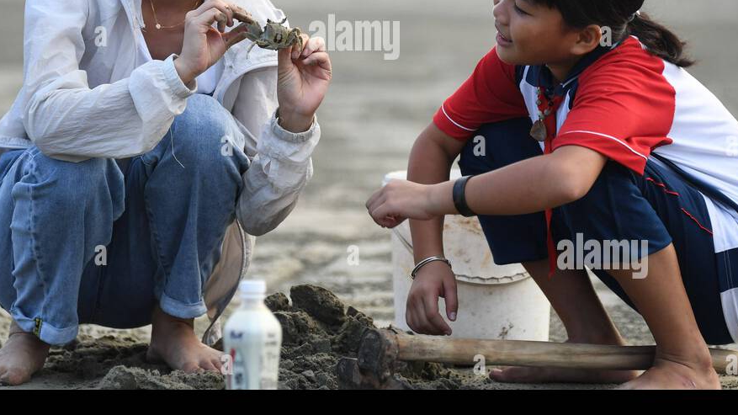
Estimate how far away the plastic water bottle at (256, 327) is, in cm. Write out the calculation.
Edge pixels: (253, 278), (253, 389)
Real span ≈ 22.2 cm
Span in pixels = 389 - 278 = 111 px
Focal length ≈ 1220 px
Depth = focal length * real span / span in pixels = 1220 * 22.2 / 111 = 244.0 cm
